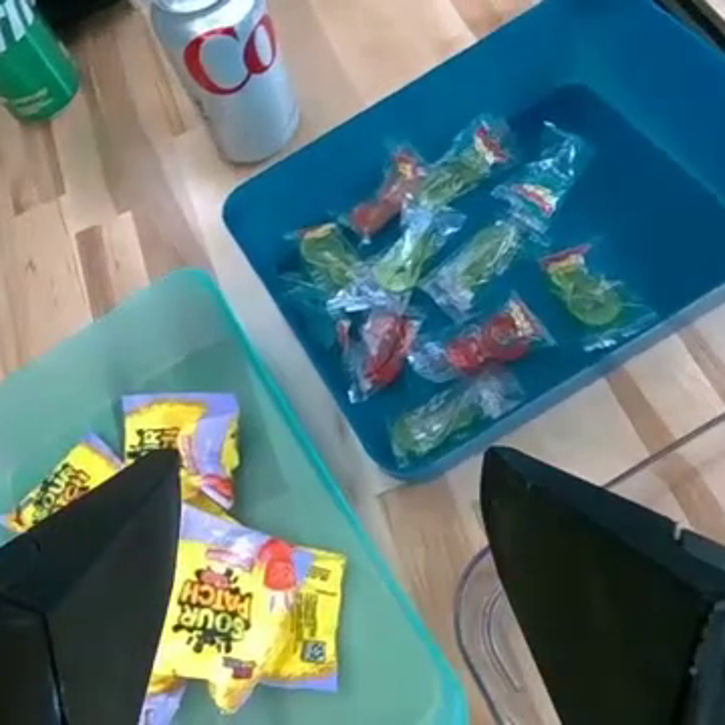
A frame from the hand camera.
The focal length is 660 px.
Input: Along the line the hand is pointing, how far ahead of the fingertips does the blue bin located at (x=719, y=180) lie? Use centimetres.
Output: About 27.3 centimetres along the axis.
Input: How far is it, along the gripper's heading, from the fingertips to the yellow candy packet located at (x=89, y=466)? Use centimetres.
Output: I'd say 23.1 centimetres.
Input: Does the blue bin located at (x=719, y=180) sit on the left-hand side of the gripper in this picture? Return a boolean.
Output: false
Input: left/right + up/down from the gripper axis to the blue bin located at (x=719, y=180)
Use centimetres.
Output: The alignment correction needed for the blue bin located at (x=719, y=180) in the tool frame is 23.1 centimetres to the right and 2.4 centimetres up.
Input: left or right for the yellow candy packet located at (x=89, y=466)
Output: Should be left.
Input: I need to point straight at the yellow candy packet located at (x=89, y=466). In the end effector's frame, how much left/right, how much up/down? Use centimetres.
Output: Move 11.8 centimetres to the left and 13.0 centimetres down.
